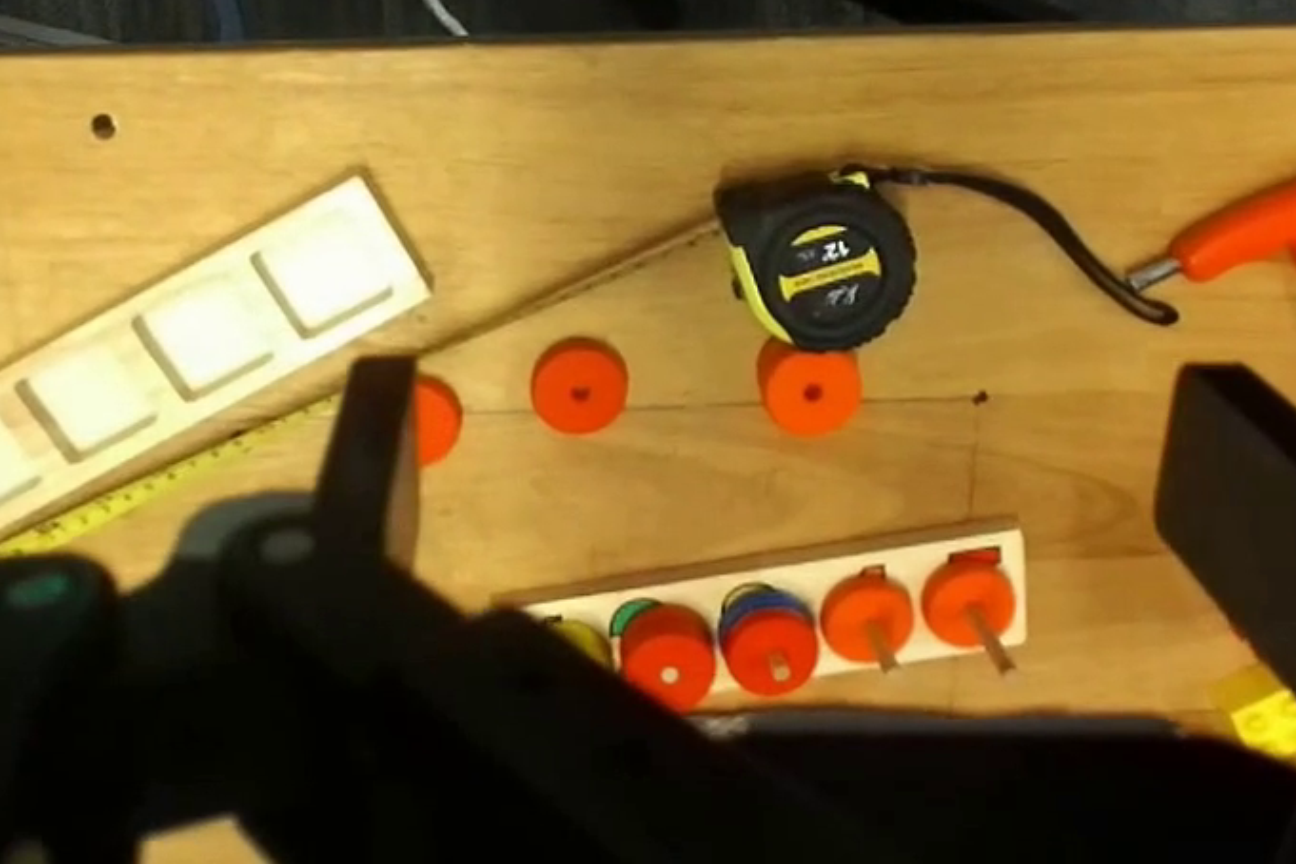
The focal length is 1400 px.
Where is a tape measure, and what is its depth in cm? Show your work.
Pixel: (821, 242)
Edge pixels: (736, 276), (914, 248)
Span in pixels = sqrt((914 - 736)**2 + (276 - 248)**2) = 180 px
True span ~ 6.4 cm
Depth = focal length * true span / span in pixels = 1400 * 6.4 / 180 = 49.8 cm
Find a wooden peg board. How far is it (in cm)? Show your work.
Pixel: (313, 280)
Edge pixels: (111, 307), (181, 433)
Span in pixels = sqrt((181 - 111)**2 + (433 - 307)**2) = 144 px
True span ~ 5.5 cm
Depth = focal length * true span / span in pixels = 1400 * 5.5 / 144 = 53.5 cm
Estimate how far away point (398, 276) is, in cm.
51.3
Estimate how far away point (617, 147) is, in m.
0.508
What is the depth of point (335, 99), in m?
0.498
